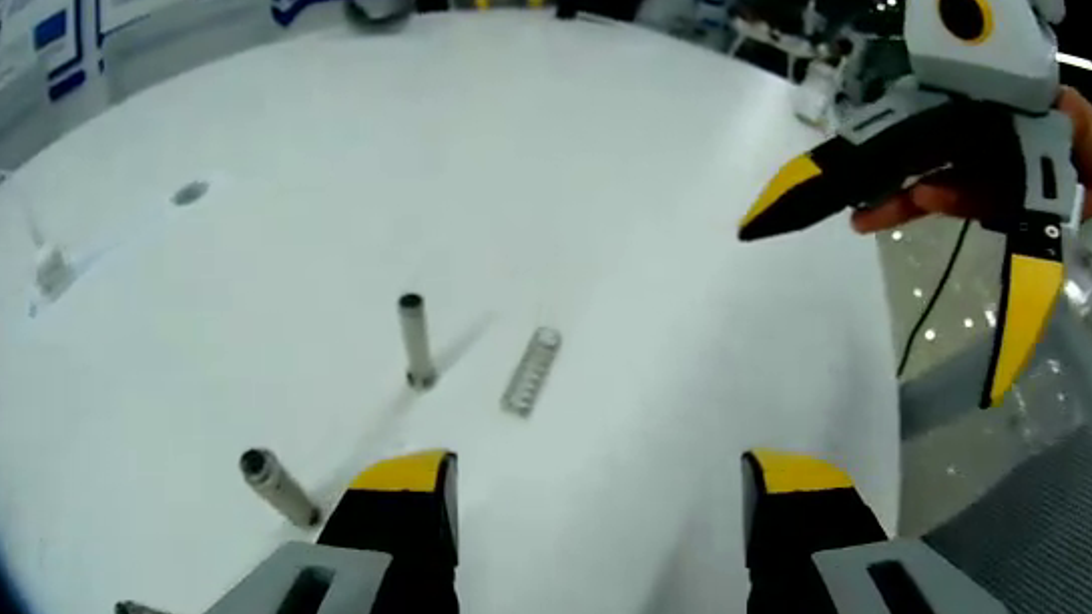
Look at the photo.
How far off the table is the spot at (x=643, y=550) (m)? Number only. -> 0.000
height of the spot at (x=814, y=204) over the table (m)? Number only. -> 0.125
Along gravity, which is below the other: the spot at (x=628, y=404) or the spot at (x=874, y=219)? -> spot at (x=628, y=404)
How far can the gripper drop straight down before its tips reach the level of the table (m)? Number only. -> 0.075
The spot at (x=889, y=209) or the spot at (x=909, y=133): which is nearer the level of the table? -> spot at (x=889, y=209)
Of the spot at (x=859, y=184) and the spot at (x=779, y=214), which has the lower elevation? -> spot at (x=779, y=214)
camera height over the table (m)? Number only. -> 0.189
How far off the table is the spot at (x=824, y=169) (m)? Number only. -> 0.140
